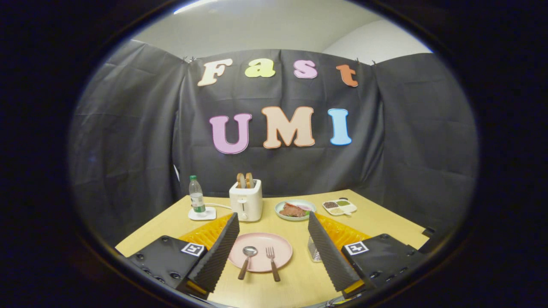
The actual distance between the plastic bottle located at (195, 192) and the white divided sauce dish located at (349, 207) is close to 741 mm.
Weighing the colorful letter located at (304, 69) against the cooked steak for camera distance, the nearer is the cooked steak.
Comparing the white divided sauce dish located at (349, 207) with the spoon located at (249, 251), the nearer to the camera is the spoon.
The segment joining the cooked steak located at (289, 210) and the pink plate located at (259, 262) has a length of 338 mm.
